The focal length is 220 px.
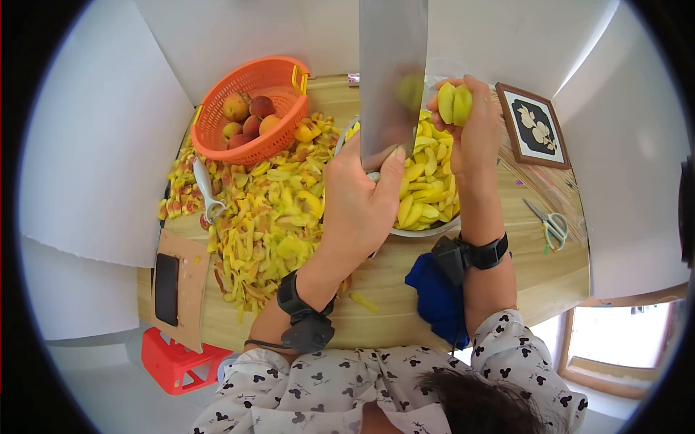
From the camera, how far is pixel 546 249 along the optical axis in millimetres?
373

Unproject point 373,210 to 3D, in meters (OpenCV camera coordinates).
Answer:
(0.012, -0.001, 0.178)

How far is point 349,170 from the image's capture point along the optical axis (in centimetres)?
17.1

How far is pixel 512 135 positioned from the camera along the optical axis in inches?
16.06

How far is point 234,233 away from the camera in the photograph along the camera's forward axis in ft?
1.148

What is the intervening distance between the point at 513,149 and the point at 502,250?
325 millimetres

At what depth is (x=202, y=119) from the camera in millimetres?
383

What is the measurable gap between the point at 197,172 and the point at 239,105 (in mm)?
172

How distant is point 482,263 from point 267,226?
30.9 cm

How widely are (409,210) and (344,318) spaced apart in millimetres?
211

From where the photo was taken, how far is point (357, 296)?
0.359 m

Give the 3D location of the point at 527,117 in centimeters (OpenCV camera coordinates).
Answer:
(44.5, -24.9, 41.7)

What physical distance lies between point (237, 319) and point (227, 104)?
1.491 feet

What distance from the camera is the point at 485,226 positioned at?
223 millimetres

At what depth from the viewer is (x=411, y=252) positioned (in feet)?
1.247

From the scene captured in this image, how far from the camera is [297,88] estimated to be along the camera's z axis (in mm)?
333

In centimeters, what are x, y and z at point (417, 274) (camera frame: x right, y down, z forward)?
(10.1, 10.7, 36.1)
